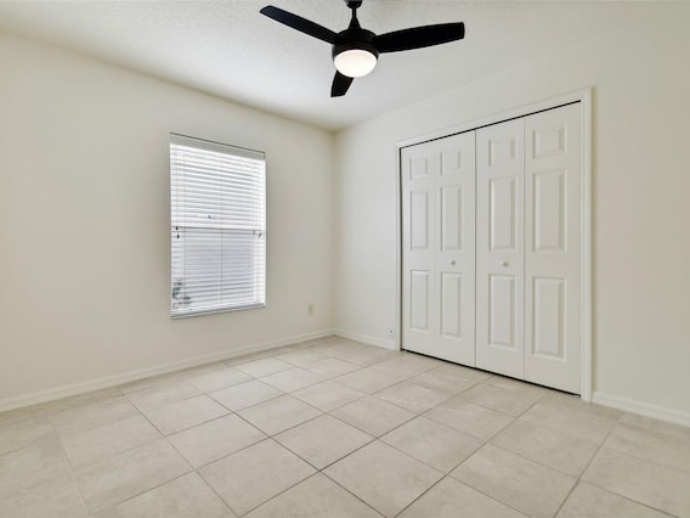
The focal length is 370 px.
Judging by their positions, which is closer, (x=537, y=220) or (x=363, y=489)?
(x=363, y=489)

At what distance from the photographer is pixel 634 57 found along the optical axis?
2.47 meters

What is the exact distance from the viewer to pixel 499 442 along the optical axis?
2145 millimetres

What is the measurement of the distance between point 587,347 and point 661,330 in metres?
0.45

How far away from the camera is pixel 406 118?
3.87 meters

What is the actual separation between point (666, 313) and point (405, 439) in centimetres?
189

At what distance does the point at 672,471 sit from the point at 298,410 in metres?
2.12

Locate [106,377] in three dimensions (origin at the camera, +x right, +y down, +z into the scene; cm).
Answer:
(-194, 97, 300)

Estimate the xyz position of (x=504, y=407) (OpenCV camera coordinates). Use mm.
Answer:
(1134, 1056, 2602)

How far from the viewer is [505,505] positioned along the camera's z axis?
5.34 ft

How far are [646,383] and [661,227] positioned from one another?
41.1 inches

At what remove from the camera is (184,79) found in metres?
3.26

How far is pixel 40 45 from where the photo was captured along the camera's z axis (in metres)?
2.69

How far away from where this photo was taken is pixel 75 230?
284 centimetres

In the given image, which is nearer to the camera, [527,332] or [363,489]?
[363,489]

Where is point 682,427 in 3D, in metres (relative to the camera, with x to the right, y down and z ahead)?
(2.12, 1.06, 2.30)

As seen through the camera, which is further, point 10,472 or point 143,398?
point 143,398

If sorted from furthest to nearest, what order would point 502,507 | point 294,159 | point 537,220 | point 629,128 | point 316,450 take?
point 294,159
point 537,220
point 629,128
point 316,450
point 502,507

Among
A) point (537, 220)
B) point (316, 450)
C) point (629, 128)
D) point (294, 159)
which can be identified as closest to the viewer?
point (316, 450)

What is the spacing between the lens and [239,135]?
3830 mm

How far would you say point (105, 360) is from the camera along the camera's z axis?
3.00 meters

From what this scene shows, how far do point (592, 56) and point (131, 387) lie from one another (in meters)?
4.34

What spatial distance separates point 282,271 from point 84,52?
2574 mm
